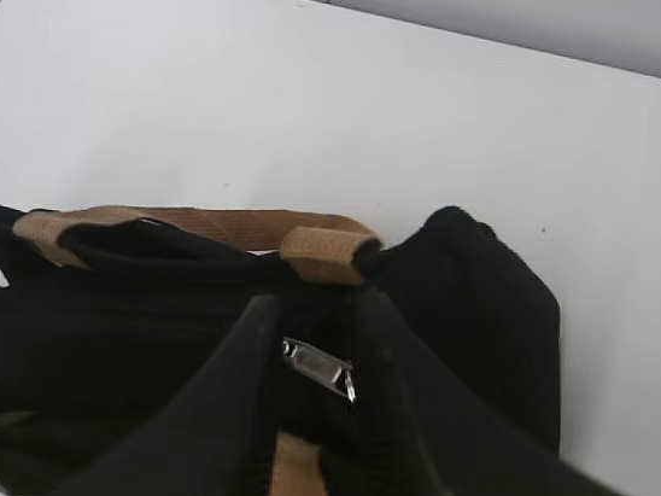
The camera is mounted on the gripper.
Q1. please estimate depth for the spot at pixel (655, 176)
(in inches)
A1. About 12.7 inches.

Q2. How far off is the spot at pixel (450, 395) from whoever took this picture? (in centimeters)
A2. That's 8.3 centimeters.

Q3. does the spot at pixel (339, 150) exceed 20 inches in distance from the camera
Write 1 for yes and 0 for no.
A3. 0

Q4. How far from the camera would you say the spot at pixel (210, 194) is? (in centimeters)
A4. About 42.5 centimeters.

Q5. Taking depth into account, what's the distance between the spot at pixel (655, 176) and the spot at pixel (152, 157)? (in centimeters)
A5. approx 34.4 centimeters

